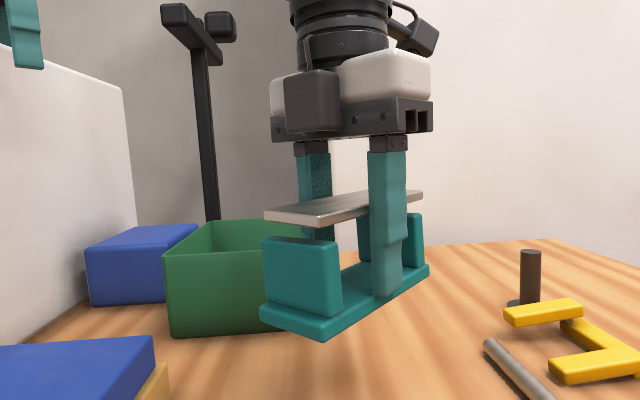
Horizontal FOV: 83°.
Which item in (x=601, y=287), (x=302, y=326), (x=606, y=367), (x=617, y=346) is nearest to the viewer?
(x=302, y=326)

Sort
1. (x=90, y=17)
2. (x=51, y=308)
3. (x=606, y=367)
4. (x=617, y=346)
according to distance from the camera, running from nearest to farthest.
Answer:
(x=606, y=367) < (x=617, y=346) < (x=51, y=308) < (x=90, y=17)

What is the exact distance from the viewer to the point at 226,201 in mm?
2000

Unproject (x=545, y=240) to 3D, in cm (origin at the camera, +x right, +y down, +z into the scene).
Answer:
(46.9, 8.4, 75.3)

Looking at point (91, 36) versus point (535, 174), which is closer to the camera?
point (535, 174)

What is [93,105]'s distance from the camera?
1.941 feet

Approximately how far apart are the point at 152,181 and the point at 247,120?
24.17 inches

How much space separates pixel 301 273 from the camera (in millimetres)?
224

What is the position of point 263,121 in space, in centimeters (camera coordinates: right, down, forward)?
(-30.5, -42.4, 195.6)

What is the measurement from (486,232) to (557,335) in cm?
48.6

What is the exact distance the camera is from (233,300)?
410 mm

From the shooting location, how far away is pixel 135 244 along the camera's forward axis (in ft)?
1.68

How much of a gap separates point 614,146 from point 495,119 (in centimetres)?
29.1

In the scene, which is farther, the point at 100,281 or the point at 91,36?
the point at 91,36

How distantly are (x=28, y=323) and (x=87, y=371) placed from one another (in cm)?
26.4

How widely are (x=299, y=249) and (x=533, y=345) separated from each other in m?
0.29

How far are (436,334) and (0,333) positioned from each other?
47.2cm

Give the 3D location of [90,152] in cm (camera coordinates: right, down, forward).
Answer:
(-36.5, -7.5, 57.5)

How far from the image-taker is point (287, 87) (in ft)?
0.75

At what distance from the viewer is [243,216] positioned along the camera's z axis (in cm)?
201.5

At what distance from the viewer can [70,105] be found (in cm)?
53.2

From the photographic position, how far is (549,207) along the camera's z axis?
33.22 inches

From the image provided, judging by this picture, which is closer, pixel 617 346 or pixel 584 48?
pixel 617 346
